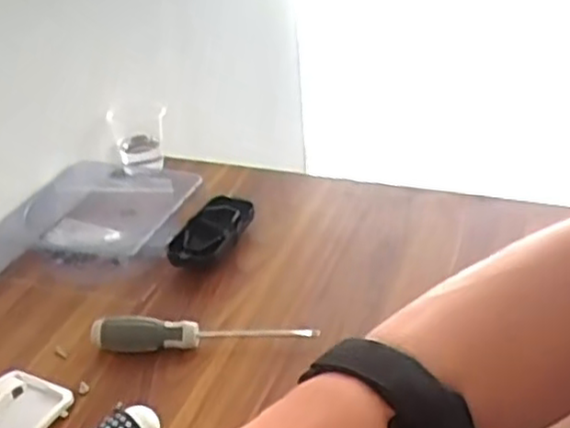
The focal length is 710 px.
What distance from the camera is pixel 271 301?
63.2 centimetres

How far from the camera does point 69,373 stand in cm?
58.5

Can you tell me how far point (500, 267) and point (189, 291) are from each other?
1.327 ft

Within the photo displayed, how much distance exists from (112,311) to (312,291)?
0.605 feet

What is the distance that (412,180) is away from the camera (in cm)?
168.9

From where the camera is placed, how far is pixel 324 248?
2.420 feet

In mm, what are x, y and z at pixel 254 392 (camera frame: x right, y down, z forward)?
(-25, 143, 567)

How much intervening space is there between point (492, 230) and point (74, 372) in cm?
44.8

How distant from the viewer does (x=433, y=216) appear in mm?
777

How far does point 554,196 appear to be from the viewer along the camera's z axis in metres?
1.567

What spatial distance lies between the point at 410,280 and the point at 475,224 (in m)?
0.100

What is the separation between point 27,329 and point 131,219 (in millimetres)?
196

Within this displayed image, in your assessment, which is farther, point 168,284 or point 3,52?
point 3,52

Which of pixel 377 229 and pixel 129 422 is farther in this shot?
pixel 377 229

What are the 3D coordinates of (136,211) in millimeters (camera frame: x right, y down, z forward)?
(-171, -3, 809)

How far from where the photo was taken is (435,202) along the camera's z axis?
2.590 feet

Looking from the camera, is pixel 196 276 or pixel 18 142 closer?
pixel 196 276

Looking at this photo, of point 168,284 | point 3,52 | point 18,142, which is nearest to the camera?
point 168,284

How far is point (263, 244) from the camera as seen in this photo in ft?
2.417

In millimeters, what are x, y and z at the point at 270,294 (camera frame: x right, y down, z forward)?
(-13, 72, 635)

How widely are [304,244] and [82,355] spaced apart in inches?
10.02

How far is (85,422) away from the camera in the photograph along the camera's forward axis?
1.797 ft

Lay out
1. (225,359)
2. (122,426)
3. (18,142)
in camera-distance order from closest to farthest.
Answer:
1. (122,426)
2. (225,359)
3. (18,142)
